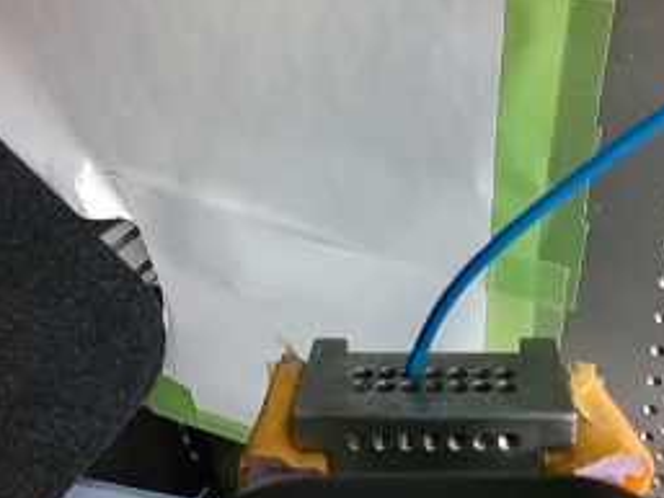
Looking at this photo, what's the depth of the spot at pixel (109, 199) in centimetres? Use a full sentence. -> In camera coordinates, the spot at pixel (109, 199) has a depth of 54 centimeters.
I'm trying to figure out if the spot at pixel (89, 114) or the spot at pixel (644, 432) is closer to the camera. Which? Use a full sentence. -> Comparing the spot at pixel (89, 114) and the spot at pixel (644, 432), the smaller distance from the camera belongs to the spot at pixel (644, 432).
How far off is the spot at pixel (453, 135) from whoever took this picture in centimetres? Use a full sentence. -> The camera sees the spot at pixel (453, 135) at a depth of 34 centimeters.
